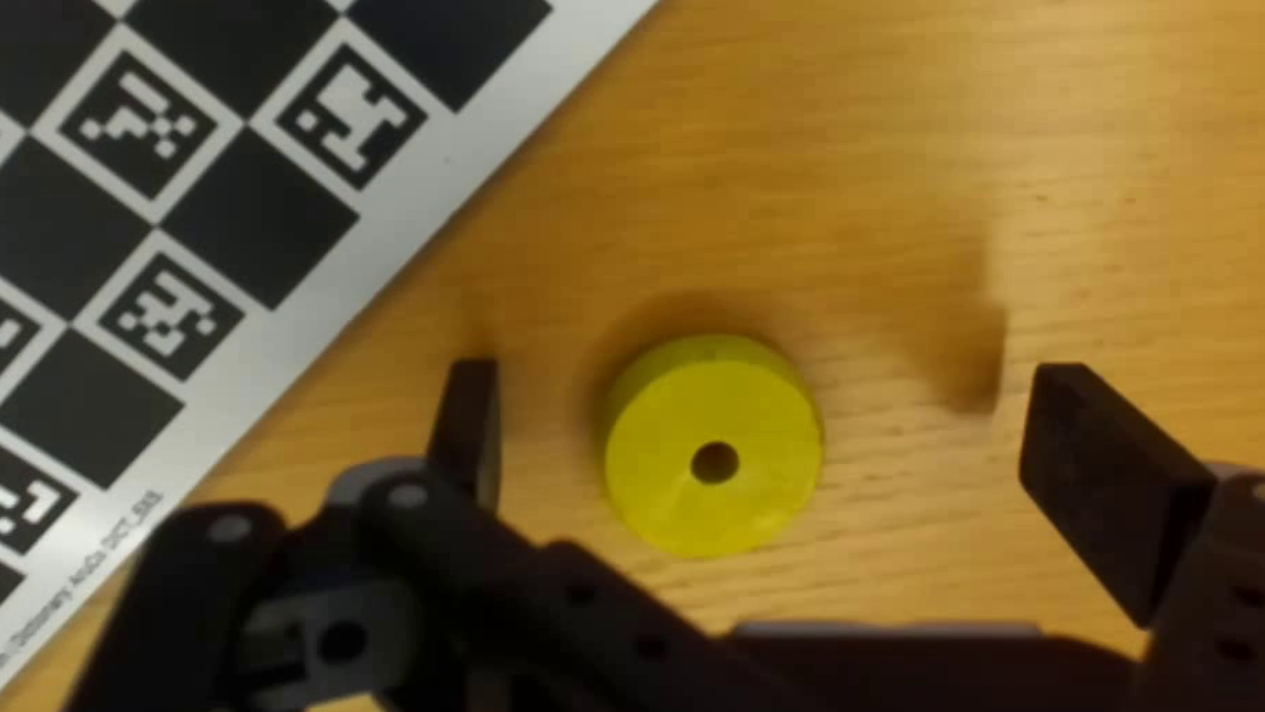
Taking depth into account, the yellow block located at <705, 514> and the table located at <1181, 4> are 106 millimetres apart.
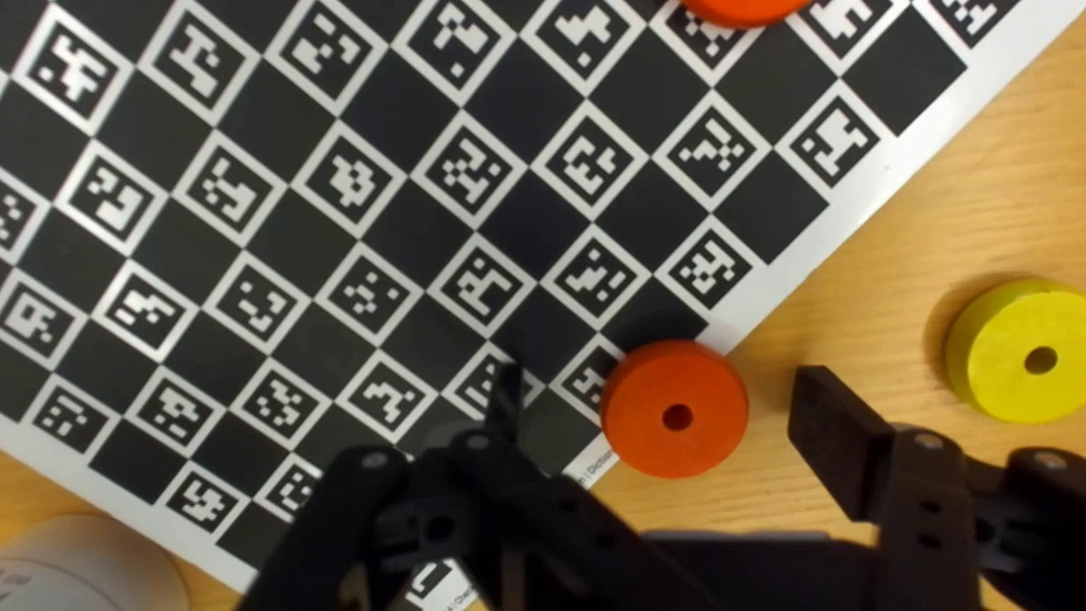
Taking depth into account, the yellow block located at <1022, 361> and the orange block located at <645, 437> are 95 millimetres apart.
